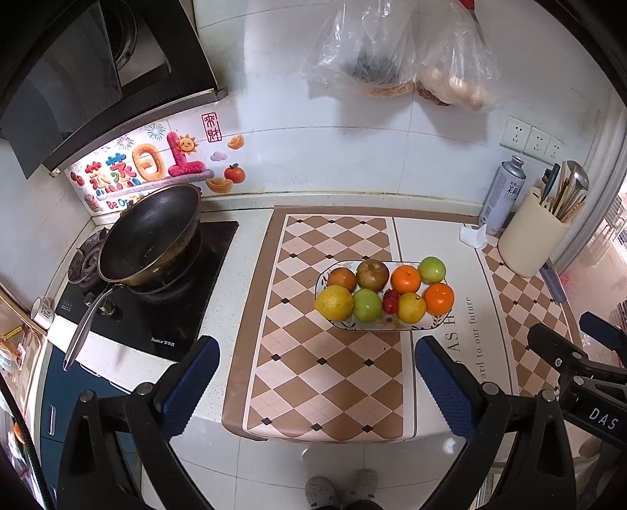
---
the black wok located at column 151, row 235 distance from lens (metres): 0.54
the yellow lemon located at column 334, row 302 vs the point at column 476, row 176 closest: yellow lemon located at column 334, row 302
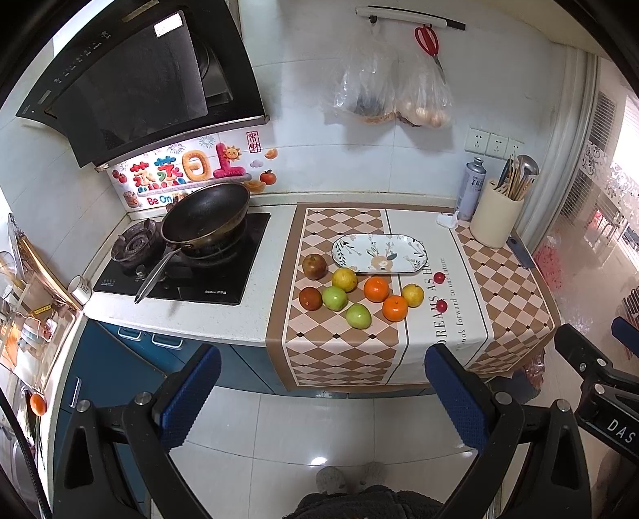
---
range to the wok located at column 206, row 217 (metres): 0.80
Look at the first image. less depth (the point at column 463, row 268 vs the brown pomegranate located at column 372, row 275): brown pomegranate located at column 372, row 275
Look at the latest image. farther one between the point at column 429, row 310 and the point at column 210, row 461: point at column 210, row 461
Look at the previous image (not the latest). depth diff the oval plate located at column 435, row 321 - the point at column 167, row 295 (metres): -0.08
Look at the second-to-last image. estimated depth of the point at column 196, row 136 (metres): 0.50
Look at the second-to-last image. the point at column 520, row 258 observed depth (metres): 0.45
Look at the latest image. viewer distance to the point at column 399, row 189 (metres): 0.87
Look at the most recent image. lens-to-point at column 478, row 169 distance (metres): 0.69
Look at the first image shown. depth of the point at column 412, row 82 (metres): 0.34
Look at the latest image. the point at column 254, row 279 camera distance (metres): 0.69
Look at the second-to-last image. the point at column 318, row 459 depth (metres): 0.85
